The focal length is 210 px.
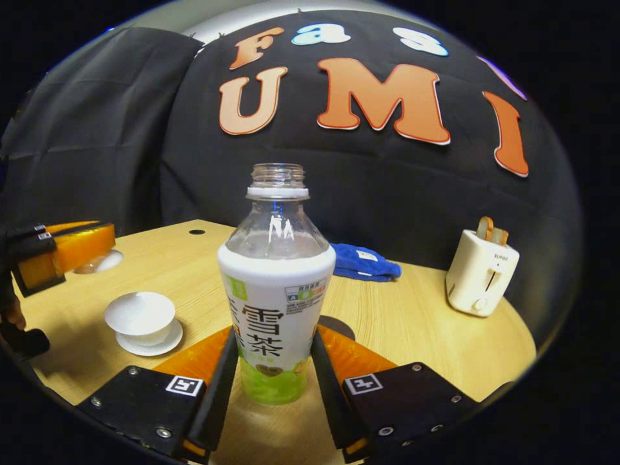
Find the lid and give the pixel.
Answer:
(101,261)

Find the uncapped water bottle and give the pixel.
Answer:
[276,290]

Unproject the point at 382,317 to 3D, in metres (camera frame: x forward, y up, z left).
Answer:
(0.297, -0.152, -0.124)

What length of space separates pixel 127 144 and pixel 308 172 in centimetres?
78.3

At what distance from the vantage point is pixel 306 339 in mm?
97

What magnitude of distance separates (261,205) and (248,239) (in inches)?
0.70

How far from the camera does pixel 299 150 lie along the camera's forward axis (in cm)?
54.1

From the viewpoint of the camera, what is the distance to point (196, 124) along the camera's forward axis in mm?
645

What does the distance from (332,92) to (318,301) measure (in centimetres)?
60.1

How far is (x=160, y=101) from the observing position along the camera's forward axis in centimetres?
59.6

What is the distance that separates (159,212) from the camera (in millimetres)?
818

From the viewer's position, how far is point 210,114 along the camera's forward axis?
0.61 m

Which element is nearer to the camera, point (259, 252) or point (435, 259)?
point (259, 252)

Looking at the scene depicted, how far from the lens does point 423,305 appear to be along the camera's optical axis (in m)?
0.34

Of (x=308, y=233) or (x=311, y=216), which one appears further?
(x=311, y=216)

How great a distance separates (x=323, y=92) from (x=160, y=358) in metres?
0.72

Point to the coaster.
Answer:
[336,327]

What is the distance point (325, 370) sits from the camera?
0.08 m

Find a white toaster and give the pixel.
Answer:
(480, 271)

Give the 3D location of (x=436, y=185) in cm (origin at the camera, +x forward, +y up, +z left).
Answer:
(43.3, 13.2, -32.1)

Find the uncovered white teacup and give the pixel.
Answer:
(141,315)

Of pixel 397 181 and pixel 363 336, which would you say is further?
pixel 397 181
